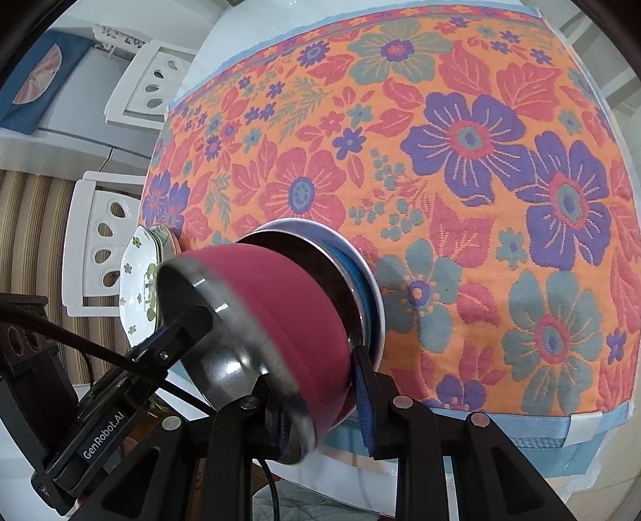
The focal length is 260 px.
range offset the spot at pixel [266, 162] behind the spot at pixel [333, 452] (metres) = 0.072
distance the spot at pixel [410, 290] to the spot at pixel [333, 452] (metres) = 0.173
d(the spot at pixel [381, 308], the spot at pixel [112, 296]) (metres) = 0.658
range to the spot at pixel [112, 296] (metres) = 0.486
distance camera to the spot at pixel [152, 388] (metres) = 0.097
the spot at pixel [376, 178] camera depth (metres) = 0.207
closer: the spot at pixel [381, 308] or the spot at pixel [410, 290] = spot at pixel [381, 308]
